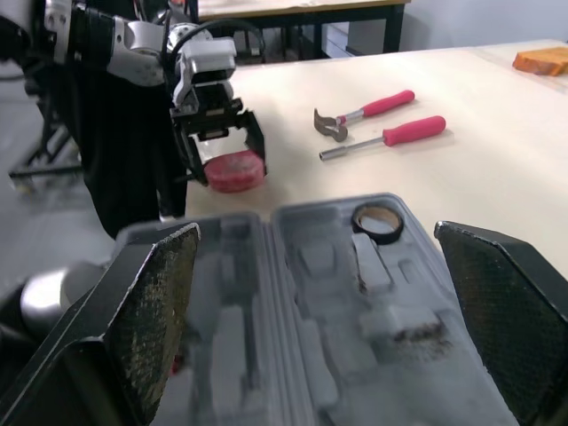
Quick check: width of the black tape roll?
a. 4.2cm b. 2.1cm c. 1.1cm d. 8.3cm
a
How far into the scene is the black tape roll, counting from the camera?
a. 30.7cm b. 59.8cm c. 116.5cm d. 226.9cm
a
